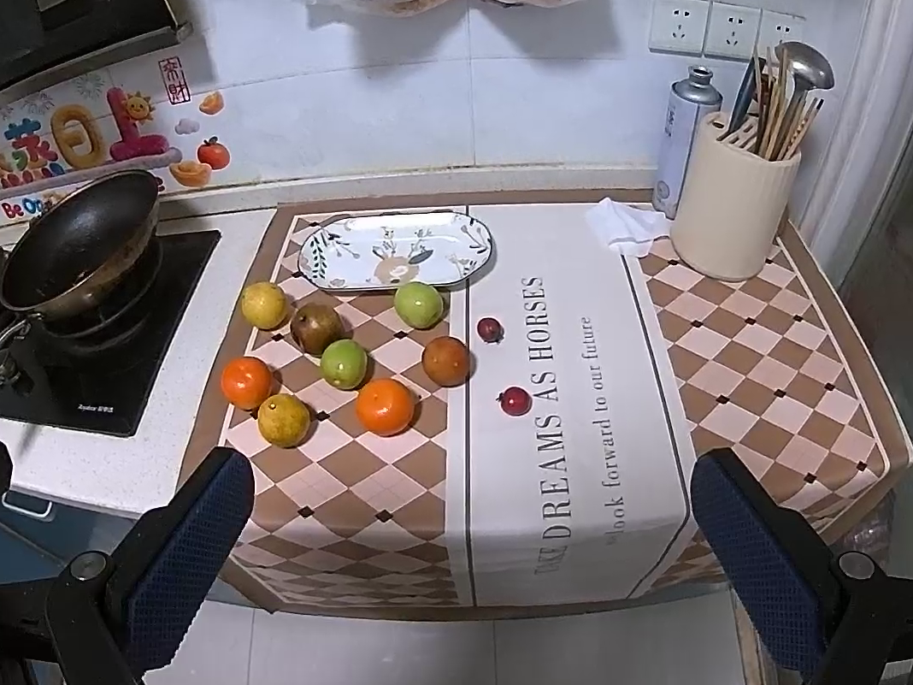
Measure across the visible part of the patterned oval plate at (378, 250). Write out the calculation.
True size ~ 28.0 cm
Opposite edges: (299, 256), (492, 246)
Size in the image = sqrt((492 - 299)**2 + (256 - 246)**2) = 193 px
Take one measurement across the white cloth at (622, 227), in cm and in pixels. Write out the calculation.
True size ~ 11.7 cm
Opposite edges: (587, 219), (660, 237)
Size in the image = sqrt((660 - 587)**2 + (237 - 219)**2) = 75 px
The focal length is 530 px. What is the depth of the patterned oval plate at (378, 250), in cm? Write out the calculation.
Distance = focal length * true size / size in the image = 530 * 28.0 / 193 = 76.9 cm
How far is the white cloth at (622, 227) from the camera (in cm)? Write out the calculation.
Distance = focal length * true size / size in the image = 530 * 11.7 / 75 = 82.7 cm
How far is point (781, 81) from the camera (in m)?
0.542
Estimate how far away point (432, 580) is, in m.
0.570
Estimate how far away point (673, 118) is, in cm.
71.0
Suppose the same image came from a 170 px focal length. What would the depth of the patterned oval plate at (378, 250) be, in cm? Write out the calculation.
Distance = focal length * true size / size in the image = 170 * 28.0 / 193 = 24.7 cm
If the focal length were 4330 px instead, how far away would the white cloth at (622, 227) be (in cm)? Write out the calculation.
Distance = focal length * true size / size in the image = 4330 * 11.7 / 75 = 675.5 cm
